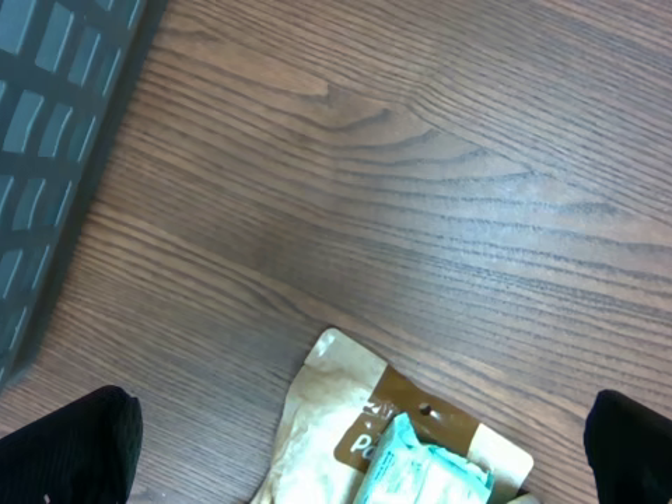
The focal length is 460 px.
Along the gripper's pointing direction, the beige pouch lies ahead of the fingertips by 13 centimeters.
